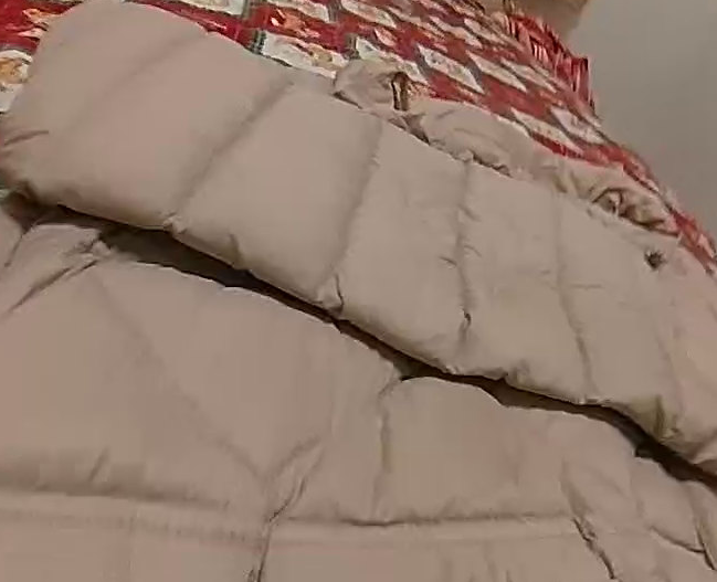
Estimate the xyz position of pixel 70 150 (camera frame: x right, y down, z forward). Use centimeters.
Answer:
(-8.1, -4.4, 18.2)

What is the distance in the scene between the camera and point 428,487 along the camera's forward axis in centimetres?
16.4

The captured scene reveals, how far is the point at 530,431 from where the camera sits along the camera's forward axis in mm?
195

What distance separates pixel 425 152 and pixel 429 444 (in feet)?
0.535

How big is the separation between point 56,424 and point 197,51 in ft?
0.616

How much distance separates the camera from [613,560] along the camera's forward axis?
0.161 metres

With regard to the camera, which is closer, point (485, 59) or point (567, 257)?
point (567, 257)

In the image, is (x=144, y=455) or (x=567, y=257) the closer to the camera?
(x=144, y=455)

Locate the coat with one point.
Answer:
(213, 405)

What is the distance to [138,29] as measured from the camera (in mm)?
264

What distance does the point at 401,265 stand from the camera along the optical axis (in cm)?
21.7

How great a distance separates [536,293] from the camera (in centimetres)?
24.1

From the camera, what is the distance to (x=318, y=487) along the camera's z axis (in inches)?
5.99

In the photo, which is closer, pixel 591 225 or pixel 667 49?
pixel 591 225

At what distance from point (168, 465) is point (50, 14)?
1.291ft

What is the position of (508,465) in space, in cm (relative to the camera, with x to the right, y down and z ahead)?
(4.2, 4.7, 18.0)

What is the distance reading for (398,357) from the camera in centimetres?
20.3

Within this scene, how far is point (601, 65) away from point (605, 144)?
135.6 cm
